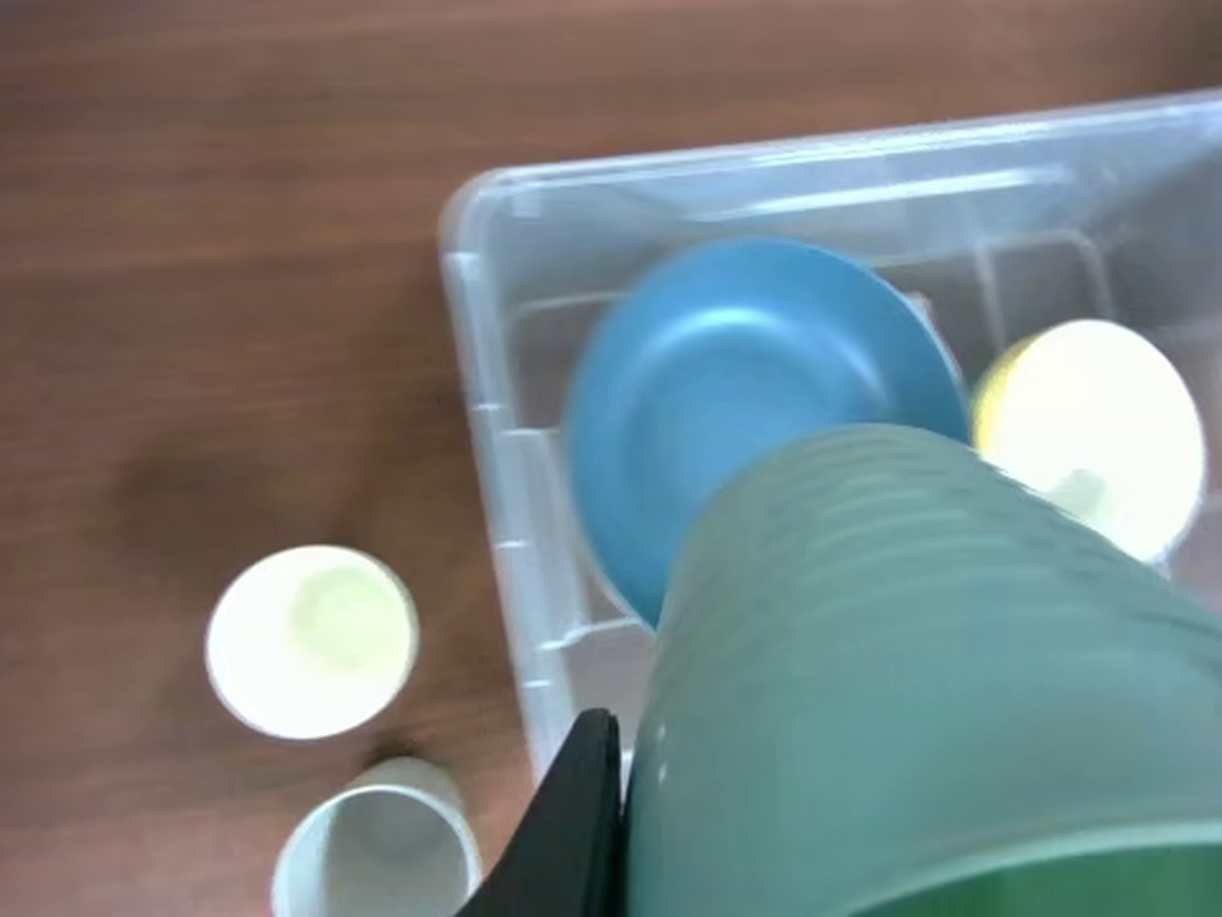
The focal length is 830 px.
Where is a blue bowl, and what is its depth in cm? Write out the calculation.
Position in the image: (762, 345)
Opposite edges: (573, 495), (901, 301)
Size in pixels = sqrt((901 - 573)^2 + (495 - 301)^2) = 381 px
Physical size ≈ 18.7 cm
Distance = focal length * physical size / size in pixels = 830 * 18.7 / 381 = 40.7 cm
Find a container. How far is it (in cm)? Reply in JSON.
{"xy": [1146, 215], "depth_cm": 45.0}
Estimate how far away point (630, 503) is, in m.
0.399
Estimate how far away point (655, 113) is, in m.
0.464
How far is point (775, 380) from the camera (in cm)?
43.1
